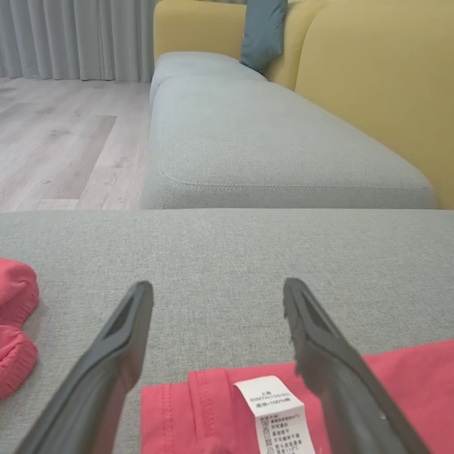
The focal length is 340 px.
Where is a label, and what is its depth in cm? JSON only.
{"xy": [278, 427], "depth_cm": 15.8}
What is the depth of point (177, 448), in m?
0.163
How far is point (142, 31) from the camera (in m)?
3.082
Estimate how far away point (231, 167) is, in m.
0.583
